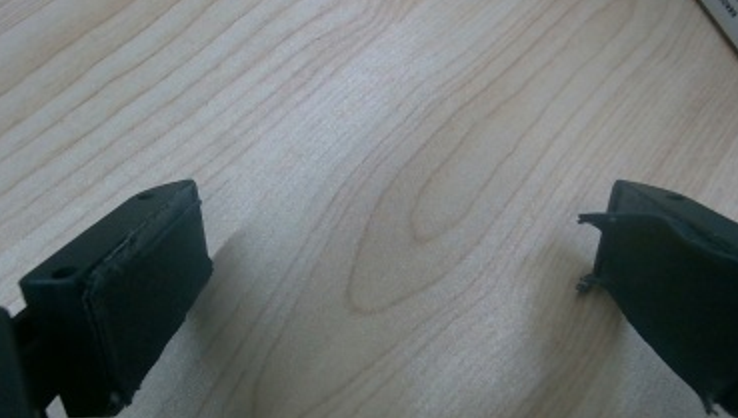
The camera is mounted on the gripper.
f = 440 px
the spot at <25, 45> distance from viewpoint - 12.5 cm.
3D distance between the spot at <113, 33> and the spot at <477, 141> - 10.9 cm.
the spot at <97, 171> distance from lens - 10.8 cm.
camera depth of the spot at <477, 141> - 11.2 cm.
the spot at <231, 235> camera depth - 10.2 cm.
the spot at <191, 219> depth - 8.3 cm.
